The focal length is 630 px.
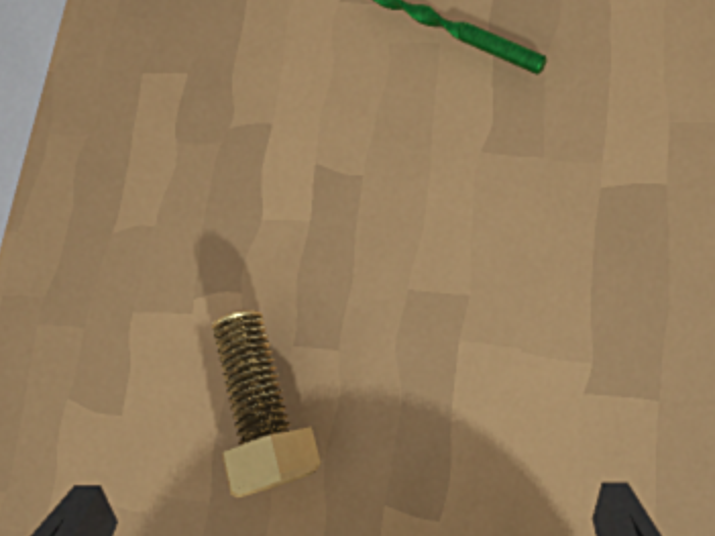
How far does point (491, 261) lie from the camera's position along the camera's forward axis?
243 mm

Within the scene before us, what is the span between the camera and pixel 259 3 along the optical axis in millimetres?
309

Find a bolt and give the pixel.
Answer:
(259,410)

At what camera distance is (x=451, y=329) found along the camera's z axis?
9.49 inches

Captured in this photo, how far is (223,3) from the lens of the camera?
31.5cm

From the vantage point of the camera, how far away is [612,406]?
216 mm

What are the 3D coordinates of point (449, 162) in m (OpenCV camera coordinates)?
(0.039, -0.044, 0.259)

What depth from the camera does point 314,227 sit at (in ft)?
0.887

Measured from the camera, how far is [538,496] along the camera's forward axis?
216 mm

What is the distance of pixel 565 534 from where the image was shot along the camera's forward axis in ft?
0.691
